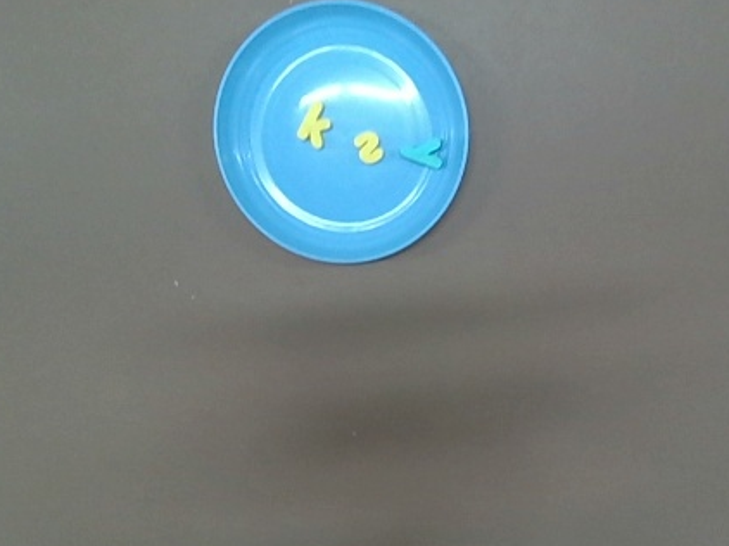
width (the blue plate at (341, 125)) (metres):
0.198
